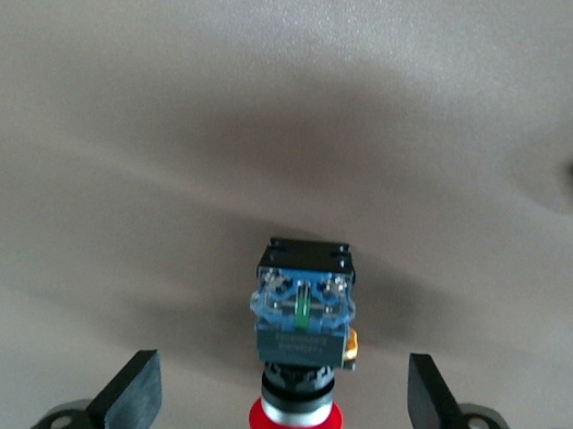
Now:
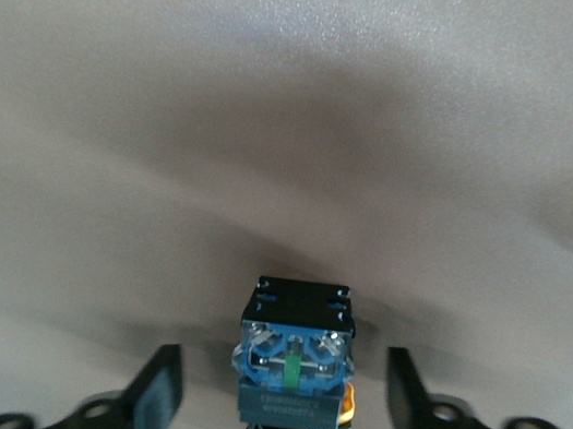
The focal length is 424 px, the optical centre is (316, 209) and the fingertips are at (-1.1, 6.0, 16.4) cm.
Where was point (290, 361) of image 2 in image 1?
[300, 304]
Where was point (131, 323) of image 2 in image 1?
[138, 301]
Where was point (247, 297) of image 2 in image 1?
[255, 262]
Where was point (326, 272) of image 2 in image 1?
[329, 238]
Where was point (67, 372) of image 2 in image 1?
[77, 346]
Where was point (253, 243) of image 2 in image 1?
[259, 226]
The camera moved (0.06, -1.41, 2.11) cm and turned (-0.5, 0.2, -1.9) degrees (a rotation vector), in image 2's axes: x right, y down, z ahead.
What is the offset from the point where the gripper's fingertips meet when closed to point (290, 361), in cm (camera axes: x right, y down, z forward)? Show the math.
In image 1: (300, 304)
Lens distortion: small
Without the rotation = (300, 304) rotated by (0.5, -0.2, 1.9) degrees = (295, 300)
Parallax in y = 300 - 361 = -61 px
Pixels from centre = 300 - 209 = 91 px
Depth = (focal length * move down - pixels from centre * move ahead) / parallax = (424 * (-1.41) - 91 * 2.11) / (-61) = (-597.84 - 192.01) / (-61) = -789.85 / (-61) = 12.9 cm
Right of the camera = (x - centre x) * depth / focal length = (290 - 316) * 12.9 / 424 = -0.8 cm
Down from the camera = (y - centre y) * depth / focal length = (361 - 209) * 12.9 / 424 = 4.6 cm
Offset = (right, down, depth) - fingertips = (-0.8, 4.6, 12.9) - (-1.1, 6.0, 16.4) = (0.3, -1.4, -3.5) cm
If I closed now, would that point be between the fingertips? maybe
